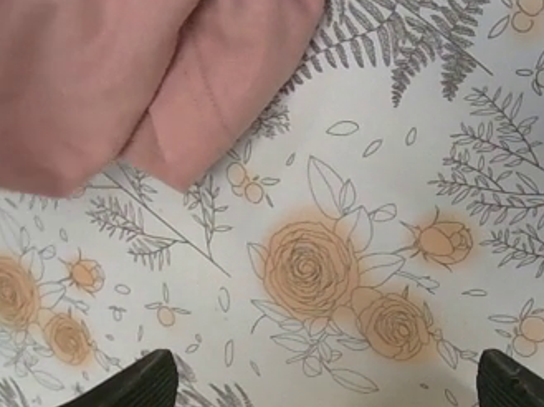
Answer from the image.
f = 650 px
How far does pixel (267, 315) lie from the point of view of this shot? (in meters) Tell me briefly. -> Roughly 0.272m from the viewpoint.
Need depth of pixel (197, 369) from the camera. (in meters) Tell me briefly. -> About 0.294m.
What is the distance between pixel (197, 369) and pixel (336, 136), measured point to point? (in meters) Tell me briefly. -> They're about 0.126m apart.
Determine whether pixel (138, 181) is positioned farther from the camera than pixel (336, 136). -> Yep.
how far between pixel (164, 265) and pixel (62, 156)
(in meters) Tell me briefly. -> Estimated: 0.063m.
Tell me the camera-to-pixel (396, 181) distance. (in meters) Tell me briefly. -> Maybe 0.237m.
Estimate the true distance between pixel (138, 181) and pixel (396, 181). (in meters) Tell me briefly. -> Close to 0.117m.
